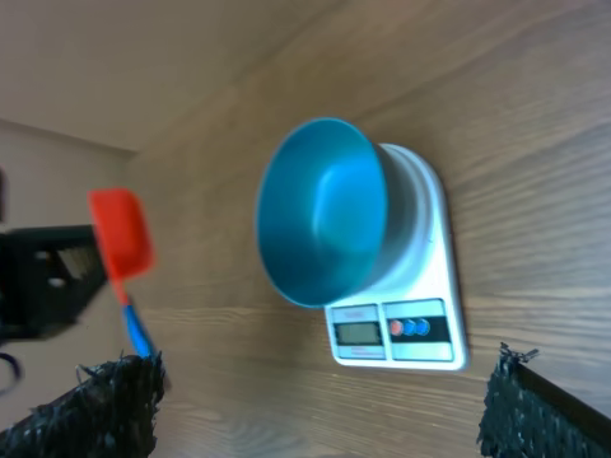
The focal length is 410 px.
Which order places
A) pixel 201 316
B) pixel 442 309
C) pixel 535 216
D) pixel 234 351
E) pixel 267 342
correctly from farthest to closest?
pixel 201 316 > pixel 234 351 > pixel 267 342 > pixel 442 309 > pixel 535 216

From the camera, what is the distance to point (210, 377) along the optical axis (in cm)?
66.6

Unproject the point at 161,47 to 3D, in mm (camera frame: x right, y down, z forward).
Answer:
(-210, -266, 612)

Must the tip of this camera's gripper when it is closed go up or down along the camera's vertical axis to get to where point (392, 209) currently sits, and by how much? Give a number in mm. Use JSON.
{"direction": "up", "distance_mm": 50}

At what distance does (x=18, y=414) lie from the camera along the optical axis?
871mm

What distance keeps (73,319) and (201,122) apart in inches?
21.46

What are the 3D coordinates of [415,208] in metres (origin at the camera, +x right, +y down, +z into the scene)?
(0.096, -0.018, 0.355)

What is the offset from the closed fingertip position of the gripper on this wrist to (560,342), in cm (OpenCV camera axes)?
(18.7, 5.1, 20.4)

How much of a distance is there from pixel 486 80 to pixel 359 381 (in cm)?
32.4

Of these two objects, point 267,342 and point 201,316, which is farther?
point 201,316

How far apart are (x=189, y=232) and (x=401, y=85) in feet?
1.590

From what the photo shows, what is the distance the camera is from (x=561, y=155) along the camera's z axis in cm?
30.9

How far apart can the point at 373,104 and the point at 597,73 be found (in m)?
0.218

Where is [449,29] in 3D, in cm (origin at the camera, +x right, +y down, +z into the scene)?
(14.1, -19.5, 39.3)

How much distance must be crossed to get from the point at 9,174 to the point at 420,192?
89.2 centimetres

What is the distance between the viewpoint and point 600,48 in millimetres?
295

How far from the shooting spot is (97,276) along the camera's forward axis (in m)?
0.295

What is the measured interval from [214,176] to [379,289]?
1.375 ft

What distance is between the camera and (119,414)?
7.7 centimetres

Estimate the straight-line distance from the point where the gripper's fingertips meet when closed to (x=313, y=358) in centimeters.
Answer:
41.8

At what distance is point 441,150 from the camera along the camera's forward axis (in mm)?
390

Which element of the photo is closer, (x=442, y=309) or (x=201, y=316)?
(x=442, y=309)

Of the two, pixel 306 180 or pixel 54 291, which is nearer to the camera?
pixel 54 291

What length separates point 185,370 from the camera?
2.395 ft

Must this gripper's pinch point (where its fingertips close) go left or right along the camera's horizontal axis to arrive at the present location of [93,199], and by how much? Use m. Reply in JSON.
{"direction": "left", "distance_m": 0.138}

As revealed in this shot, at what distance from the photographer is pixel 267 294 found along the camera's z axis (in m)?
0.573

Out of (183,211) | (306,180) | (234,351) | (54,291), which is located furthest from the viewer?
(183,211)
